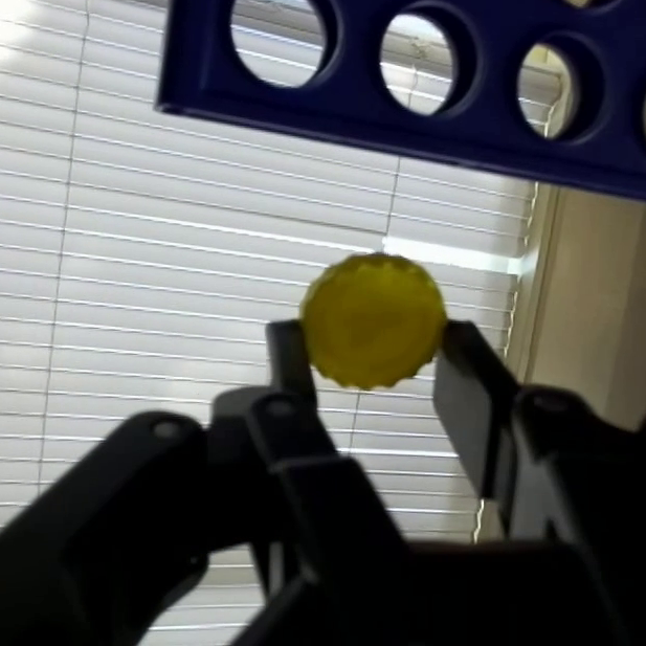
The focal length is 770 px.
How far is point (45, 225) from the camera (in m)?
0.689
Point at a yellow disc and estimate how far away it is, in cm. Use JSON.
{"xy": [374, 312], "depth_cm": 15.6}
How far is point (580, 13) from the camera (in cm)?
18.9
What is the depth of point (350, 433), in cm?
80.9
